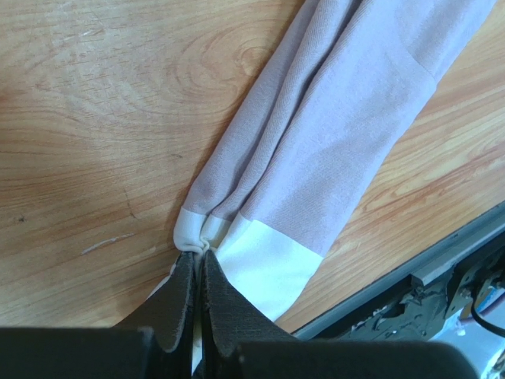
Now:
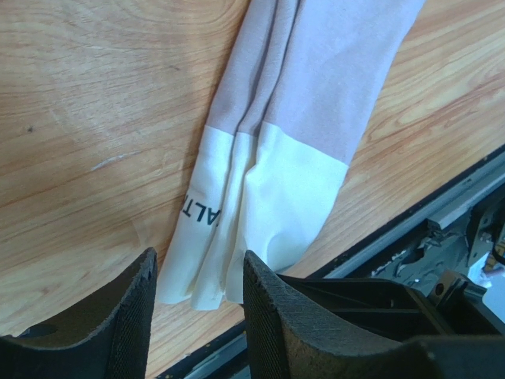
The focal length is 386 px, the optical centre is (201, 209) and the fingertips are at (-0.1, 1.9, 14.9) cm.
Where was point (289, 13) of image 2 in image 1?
[286, 114]
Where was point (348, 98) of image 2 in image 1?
[333, 192]
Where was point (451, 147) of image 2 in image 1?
[442, 213]
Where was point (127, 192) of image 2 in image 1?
[116, 271]
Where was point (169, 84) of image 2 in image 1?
[170, 171]
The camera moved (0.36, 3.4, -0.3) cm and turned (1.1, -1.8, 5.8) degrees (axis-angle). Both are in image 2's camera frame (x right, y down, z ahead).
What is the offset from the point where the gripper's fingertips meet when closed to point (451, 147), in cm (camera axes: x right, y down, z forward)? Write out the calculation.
Same point in image 1: (442, 213)
Lens distortion: small
Corrected for the turn = (442, 213) rotated by (-1.1, 1.8, -5.8) degrees = (459, 195)
Parallax in y = 195 - 147 = 48 px
Pixels from centre = 195 - 209 = -14 px
Depth = (focal length × move down - pixels from centre × move ahead) / parallax = (386 × 3.4 - (-14) × (-0.3)) / 48 = (1312.4 - 4.2) / 48 = 1308.2 / 48 = 27.3 cm
Right of the camera ≈ 17.9 cm
Down from the camera ≈ -4.4 cm
Offset = (right, down, depth) - fingertips = (17.9, -4.4, 27.3) - (-0.1, 1.9, 14.9) = (18.0, -6.3, 12.4) cm
Would closing now pinch that exact spot? no
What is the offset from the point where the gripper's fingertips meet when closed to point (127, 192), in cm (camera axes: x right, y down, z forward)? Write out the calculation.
Same point in image 1: (116, 271)
Lens distortion: small
Corrected for the turn = (116, 271) rotated by (-1.1, 1.8, -5.8) degrees = (135, 286)
Parallax in y = 286 - 192 = 94 px
Pixels from centre = 286 - 209 = 77 px
Depth = (focal length × move down - pixels from centre × move ahead) / parallax = (386 × 3.4 - 77 × (-0.3)) / 94 = (1312.4 - (-23.1)) / 94 = 1335.5 / 94 = 14.2 cm
Right of the camera = (x - centre x) × depth / focal length = (127 - 201) × 14.2 / 386 = -2.7 cm
Down from the camera = (y - centre y) × depth / focal length = (192 - 209) × 14.2 / 386 = -0.6 cm
Offset = (right, down, depth) - fingertips = (-2.7, -0.6, 14.2) - (-0.1, 1.9, 14.9) = (-2.6, -2.5, -0.7) cm
Would closing now pinch that exact spot? no
